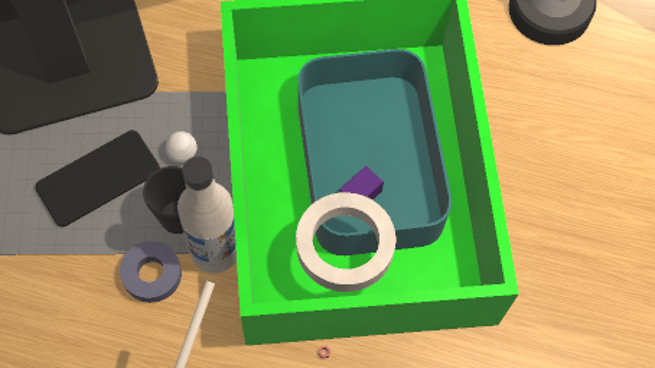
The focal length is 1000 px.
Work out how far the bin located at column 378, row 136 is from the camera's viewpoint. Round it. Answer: Estimated at 1.3 m.
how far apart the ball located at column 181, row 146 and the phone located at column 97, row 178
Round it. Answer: I get 0.1 m.
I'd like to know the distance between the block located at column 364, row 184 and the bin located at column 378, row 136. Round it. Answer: approx 0.1 m
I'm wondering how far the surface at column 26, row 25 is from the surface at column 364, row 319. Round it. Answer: Straight line: 0.5 m.
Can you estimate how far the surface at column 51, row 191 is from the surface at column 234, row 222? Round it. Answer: I'd say 0.3 m.
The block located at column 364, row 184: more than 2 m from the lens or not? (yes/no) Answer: No
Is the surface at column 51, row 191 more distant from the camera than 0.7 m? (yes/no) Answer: Yes
